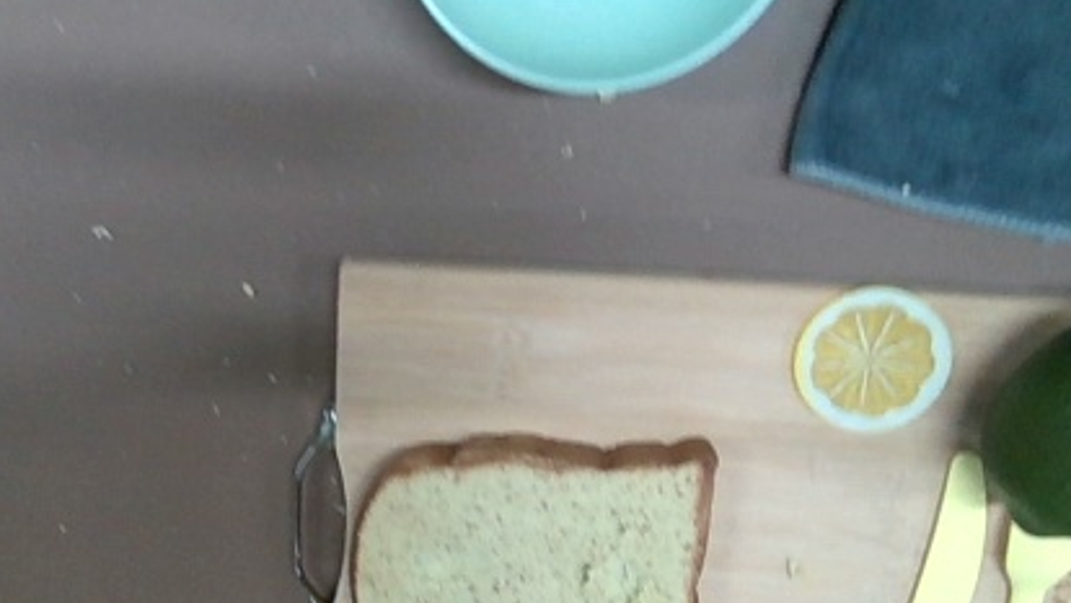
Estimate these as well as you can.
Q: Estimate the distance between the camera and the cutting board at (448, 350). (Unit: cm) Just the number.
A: 40.1
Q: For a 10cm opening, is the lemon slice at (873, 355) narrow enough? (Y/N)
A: Y.
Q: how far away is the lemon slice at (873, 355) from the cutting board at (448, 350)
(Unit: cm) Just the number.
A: 16.3
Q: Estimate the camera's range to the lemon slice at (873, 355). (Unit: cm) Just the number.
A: 38.2
